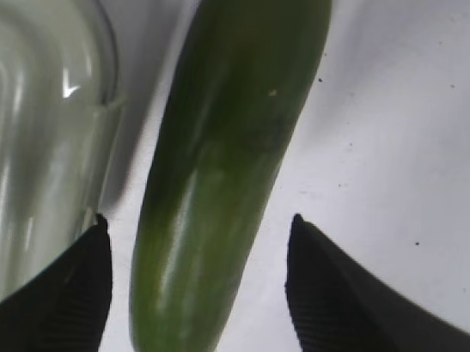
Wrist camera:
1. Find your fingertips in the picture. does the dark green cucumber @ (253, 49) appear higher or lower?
In the picture, the dark green cucumber @ (253, 49) appears higher than the fingertips.
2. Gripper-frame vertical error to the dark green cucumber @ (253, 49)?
Go 0.054 meters up.
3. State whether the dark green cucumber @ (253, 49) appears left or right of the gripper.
I'm going with right.
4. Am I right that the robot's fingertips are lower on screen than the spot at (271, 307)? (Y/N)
N.
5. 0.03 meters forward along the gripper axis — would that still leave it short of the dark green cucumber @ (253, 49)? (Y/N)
N
